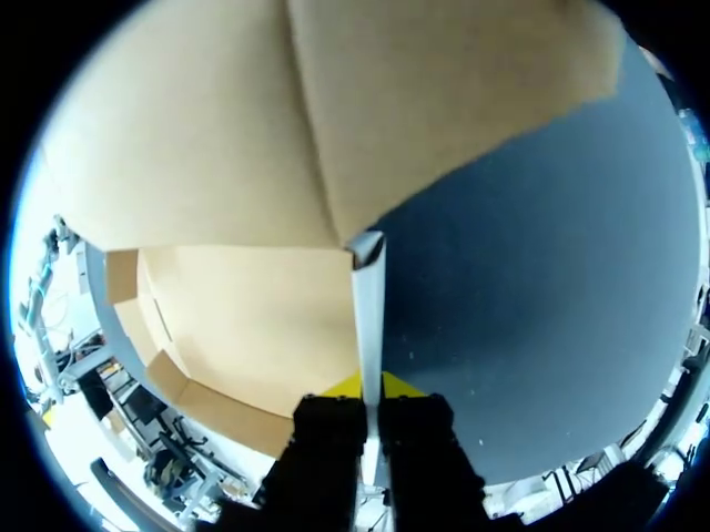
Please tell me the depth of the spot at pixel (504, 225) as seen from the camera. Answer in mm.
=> That's 101 mm.
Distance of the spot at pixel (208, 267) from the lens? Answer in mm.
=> The depth is 105 mm.
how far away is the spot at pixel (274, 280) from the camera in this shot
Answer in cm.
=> 10.1 cm or so.
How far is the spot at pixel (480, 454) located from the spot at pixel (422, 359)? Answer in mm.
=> Roughly 116 mm in a straight line.
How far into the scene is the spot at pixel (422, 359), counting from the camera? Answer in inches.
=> Estimated at 4.9 in.
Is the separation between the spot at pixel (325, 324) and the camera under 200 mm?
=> Yes
